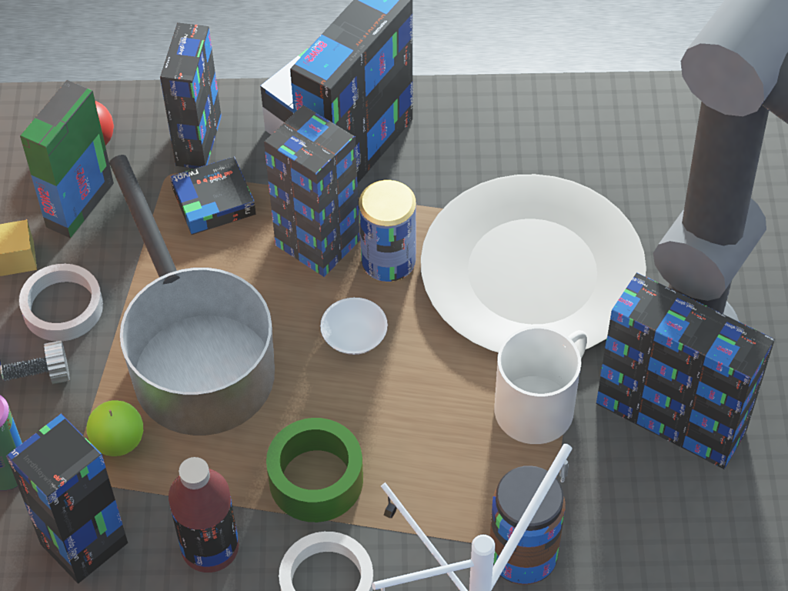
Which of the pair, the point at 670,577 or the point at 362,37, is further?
the point at 362,37

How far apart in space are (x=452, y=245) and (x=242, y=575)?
0.492 m

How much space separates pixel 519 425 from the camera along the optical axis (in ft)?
6.566

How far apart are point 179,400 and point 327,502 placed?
0.199 meters

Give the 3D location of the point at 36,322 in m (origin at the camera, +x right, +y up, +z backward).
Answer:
(-0.420, -0.031, -2.100)

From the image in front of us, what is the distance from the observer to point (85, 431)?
2043 mm

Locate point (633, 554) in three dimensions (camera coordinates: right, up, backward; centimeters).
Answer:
(26.1, -28.2, -195.1)

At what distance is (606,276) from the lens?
214.8cm

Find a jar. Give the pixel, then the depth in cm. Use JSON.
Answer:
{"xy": [539, 532], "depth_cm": 182.9}

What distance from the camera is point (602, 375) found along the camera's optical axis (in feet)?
6.569

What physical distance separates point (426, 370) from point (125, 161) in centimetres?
43.2

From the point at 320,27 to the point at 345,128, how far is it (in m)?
1.272

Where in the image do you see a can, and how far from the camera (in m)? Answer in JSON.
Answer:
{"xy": [388, 230], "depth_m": 2.064}

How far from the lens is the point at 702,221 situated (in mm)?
1866

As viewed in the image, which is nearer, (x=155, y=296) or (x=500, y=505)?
(x=500, y=505)

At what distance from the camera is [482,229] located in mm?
2191

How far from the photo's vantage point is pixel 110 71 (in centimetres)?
330.0

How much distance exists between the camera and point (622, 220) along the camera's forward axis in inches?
85.83

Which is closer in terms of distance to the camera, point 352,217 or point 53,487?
point 53,487
